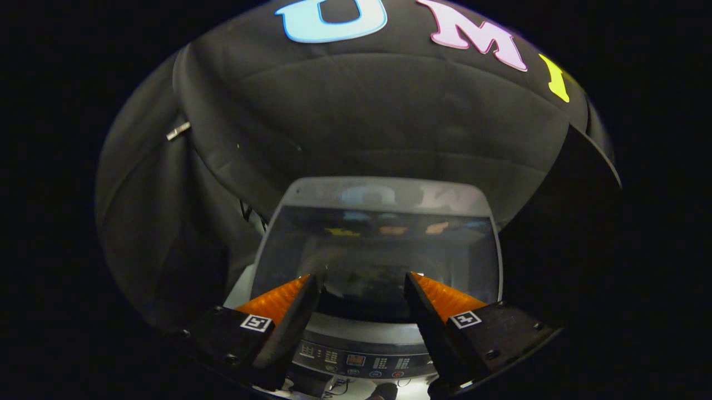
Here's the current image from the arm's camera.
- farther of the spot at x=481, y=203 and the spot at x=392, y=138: spot at x=392, y=138
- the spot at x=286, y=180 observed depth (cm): 68.1
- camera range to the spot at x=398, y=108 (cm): 42.9
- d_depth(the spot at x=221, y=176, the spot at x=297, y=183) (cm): 28.6
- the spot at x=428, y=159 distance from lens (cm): 55.6
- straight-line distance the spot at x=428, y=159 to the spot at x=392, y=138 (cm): 14.7
